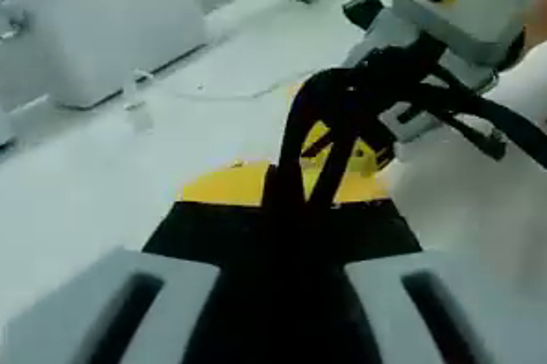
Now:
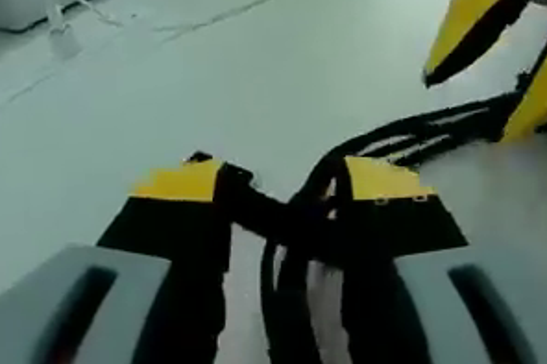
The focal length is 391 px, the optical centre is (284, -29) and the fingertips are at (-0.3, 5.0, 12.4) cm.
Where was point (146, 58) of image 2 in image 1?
[220, 122]
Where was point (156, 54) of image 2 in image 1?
[227, 118]
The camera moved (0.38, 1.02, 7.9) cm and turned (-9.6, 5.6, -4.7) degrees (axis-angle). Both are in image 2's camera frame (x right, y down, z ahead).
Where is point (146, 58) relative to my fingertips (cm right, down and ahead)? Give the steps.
In image 1: (220, 122)
Lens distortion: small
Corrected for the turn = (220, 122) rotated by (9.6, -5.6, 4.7) degrees = (175, 46)
Parallax in x = 175 − 146 = 29 px
Pixels from centre = 175 − 284 = -109 px
Depth = (focal length × move right − pixels from centre × move ahead) / parallax = (391 × 0.38 − (-109) × 7.9) / 29 = (148.58 − (-861.1)) / 29 = 1009.68 / 29 = 34.8 cm
Right of the camera ≈ -13.1 cm
Down from the camera ≈ 8.2 cm
From the fingertips = (right, down, depth) − fingertips = (-13.1, 8.2, 34.8) − (-0.3, 5.0, 12.4) = (-12.8, 3.2, 22.4) cm
Between the fingers? no
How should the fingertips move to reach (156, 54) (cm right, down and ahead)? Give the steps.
In image 1: (227, 118)
Lens distortion: too large to triangulate
Estimated depth ≈ 35.2 cm
Right of the camera ≈ -12.3 cm
Down from the camera ≈ 7.9 cm
From the fingertips = (right, down, depth) − fingertips = (-12.3, 7.9, 35.2) − (-0.3, 5.0, 12.4) = (-12.0, 2.9, 22.8) cm
Between the fingers? no
